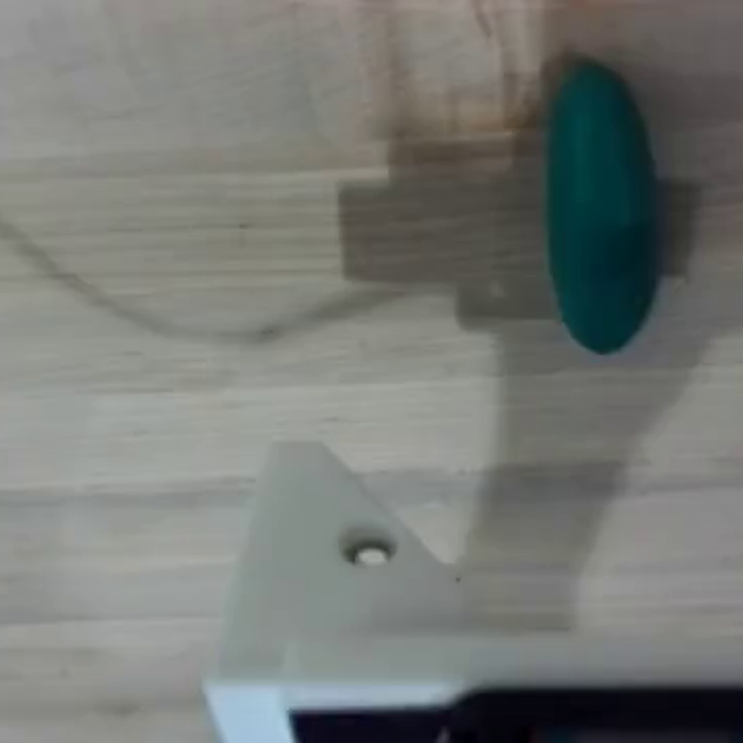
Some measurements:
Question: Depth of the dark green vegetable from the viewer?
A: 8.3 inches B: 16.0 inches
Answer: A

Question: Teleop here, how wide is the dark green vegetable so I can set the jaws?
A: 0.7 inches B: 1.3 inches
Answer: B

Question: Check the length of the dark green vegetable.
A: 2.0 inches B: 3.4 inches
Answer: B

